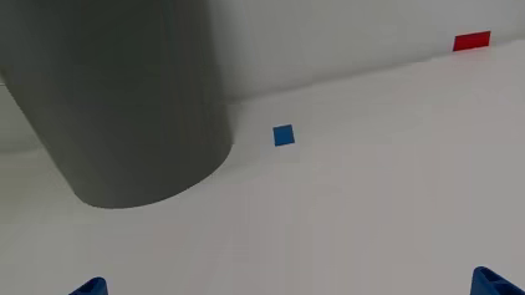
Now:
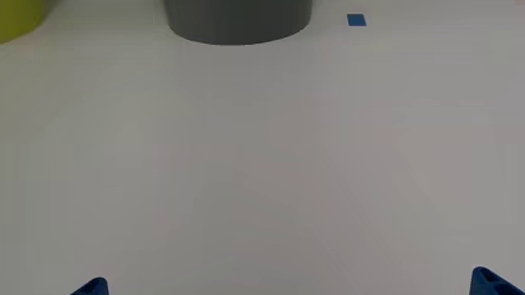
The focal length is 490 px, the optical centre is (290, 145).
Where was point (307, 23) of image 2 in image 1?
[229, 150]
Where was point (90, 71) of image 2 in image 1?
out of view
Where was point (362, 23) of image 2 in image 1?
[290, 138]
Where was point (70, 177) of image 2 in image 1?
out of view
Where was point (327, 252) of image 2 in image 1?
out of view
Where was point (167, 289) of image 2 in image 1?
out of view
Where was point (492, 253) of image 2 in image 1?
out of view
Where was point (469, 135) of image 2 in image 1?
out of view
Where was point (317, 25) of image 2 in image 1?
[241, 151]
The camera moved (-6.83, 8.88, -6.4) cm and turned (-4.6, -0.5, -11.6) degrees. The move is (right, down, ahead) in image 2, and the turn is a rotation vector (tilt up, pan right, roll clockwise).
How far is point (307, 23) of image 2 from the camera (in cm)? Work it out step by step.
In image 1: (229, 150)
Lens distortion: small
Corrected for the turn = (229, 150) rotated by (4.6, 0.5, 11.6) degrees = (237, 99)
Parallax in y = 99 - 23 = 76 px
Pixels from centre = 99 - 145 = -46 px
Depth = (focal length · move down - pixels from centre · move ahead) / parallax = (490 · 8.88 - (-46) · (-6.4)) / 76 = (4351.2 - 294.4) / 76 = 4056.8 / 76 = 53.4 cm
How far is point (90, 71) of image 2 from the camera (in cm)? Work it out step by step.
In image 1: out of view, so can't triangulate
Depth ≈ 43.4 cm
